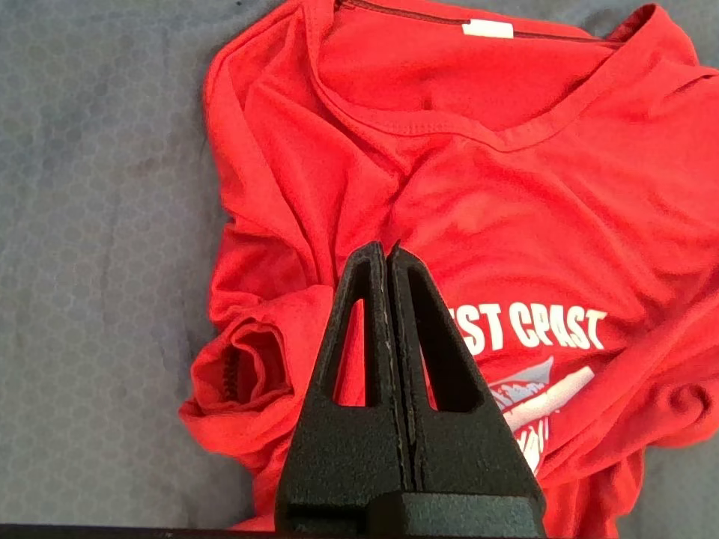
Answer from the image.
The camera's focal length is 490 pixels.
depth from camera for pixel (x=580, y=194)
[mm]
289 mm
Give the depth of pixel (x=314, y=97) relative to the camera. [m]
0.225 m
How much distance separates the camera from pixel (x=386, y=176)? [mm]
235 mm
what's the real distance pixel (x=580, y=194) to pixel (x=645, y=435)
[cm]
13.8 cm
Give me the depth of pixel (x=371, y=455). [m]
0.077 m
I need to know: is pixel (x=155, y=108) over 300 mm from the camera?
no
